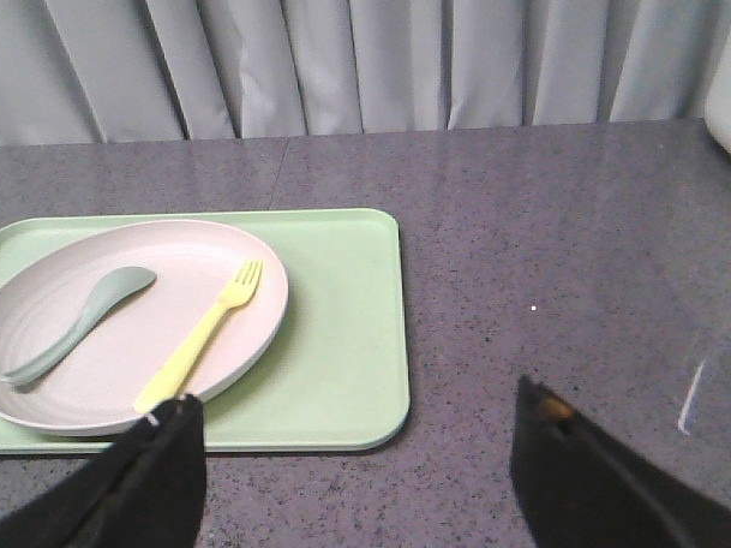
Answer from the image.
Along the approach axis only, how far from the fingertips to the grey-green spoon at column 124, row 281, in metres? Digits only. 0.339
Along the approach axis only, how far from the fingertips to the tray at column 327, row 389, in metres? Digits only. 0.240
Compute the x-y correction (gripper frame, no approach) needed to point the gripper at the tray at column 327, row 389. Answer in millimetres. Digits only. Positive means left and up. [15, -137]
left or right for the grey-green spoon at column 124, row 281 left
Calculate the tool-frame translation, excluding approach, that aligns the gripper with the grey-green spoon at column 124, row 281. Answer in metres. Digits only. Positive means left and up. [0.179, -0.099]
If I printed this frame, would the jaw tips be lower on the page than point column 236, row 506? no
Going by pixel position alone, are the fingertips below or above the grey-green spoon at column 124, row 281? below
